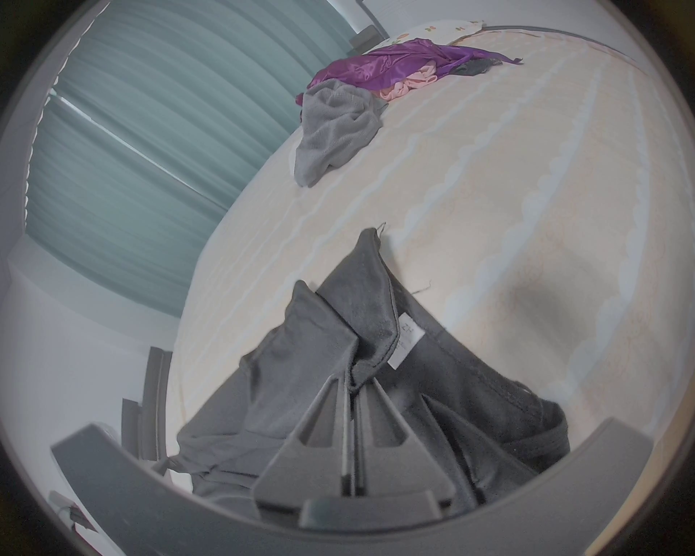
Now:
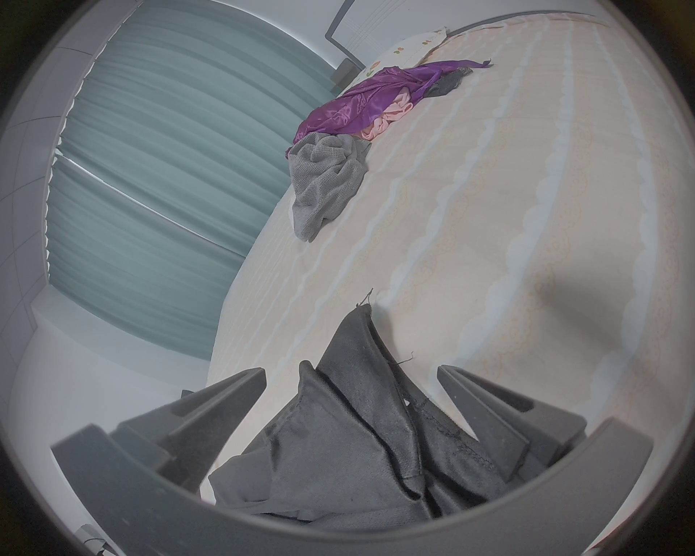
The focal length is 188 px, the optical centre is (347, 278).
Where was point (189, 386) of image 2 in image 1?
[157, 343]
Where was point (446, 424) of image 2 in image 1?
[464, 355]
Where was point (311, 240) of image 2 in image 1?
[311, 185]
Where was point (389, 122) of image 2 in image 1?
[410, 88]
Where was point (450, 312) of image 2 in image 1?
[468, 248]
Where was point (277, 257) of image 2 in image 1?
[268, 205]
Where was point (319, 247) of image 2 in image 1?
[321, 191]
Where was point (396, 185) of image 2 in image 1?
[415, 140]
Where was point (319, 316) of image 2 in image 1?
[318, 254]
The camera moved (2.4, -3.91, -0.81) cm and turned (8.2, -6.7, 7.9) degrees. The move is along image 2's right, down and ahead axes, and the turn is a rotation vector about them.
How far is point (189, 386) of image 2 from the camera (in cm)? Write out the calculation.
In image 1: (157, 343)
Lens distortion: too large to triangulate
Estimated depth ~ 166.0 cm
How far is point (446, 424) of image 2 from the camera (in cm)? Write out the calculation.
In image 1: (464, 355)
Lens distortion: too large to triangulate
Estimated depth ~ 8.3 cm
